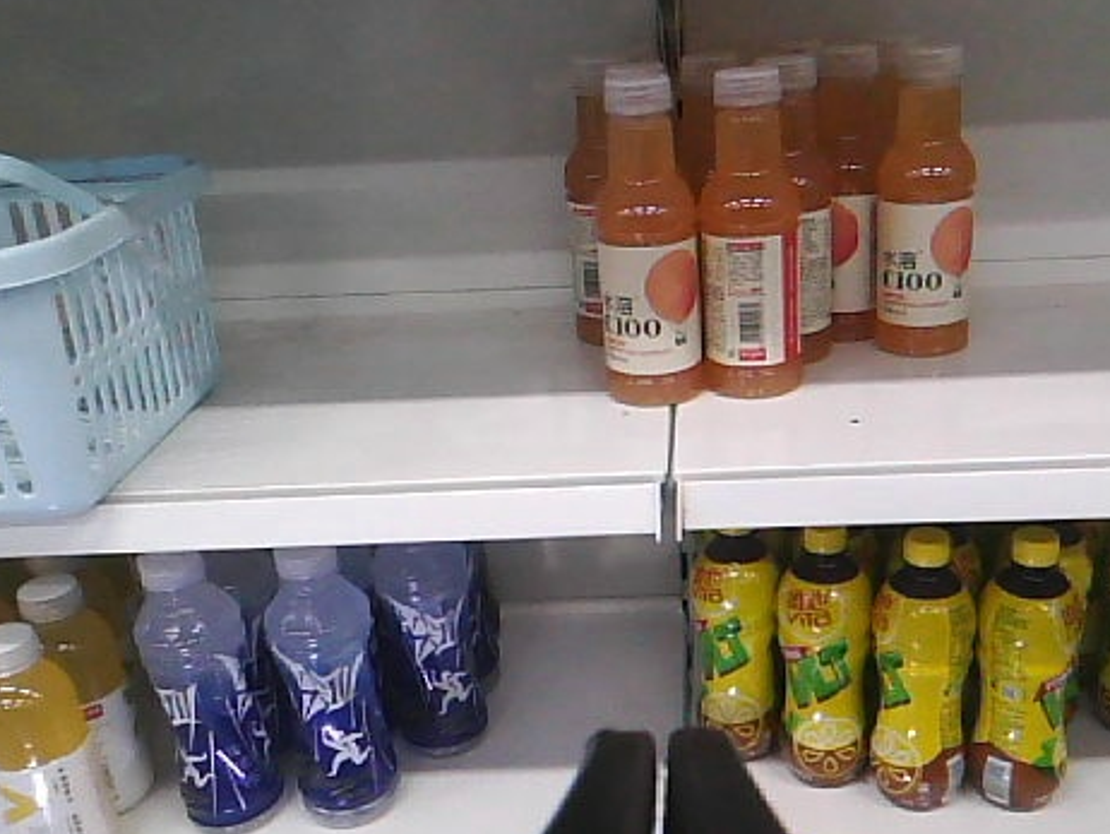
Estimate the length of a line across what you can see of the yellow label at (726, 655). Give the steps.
Real size: about 5.5 cm
Endpoints: (699, 655), (773, 657)
Size in pixels = sqrt((773 - 699)^2 + (657 - 655)^2) = 74 px
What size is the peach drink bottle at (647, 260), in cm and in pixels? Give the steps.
Real size: about 20.1 cm
Endpoints: (638, 69), (655, 405)
Size in pixels = sqrt((655 - 638)^2 + (405 - 69)^2) = 336 px
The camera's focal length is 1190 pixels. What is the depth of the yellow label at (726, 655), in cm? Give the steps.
Depth = focal length * real size / size in pixels = 1190 * 5.5 / 74 = 88.4 cm
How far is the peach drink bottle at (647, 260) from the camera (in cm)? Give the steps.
Depth = focal length * real size / size in pixels = 1190 * 20.1 / 336 = 71.2 cm
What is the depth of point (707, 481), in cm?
66.7
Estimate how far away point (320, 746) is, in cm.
83.8
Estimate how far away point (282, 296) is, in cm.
98.5
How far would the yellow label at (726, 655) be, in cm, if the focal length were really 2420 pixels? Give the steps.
Depth = focal length * real size / size in pixels = 2420 * 5.5 / 74 = 179.9 cm
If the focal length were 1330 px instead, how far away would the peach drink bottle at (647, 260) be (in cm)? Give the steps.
Depth = focal length * real size / size in pixels = 1330 * 20.1 / 336 = 79.6 cm
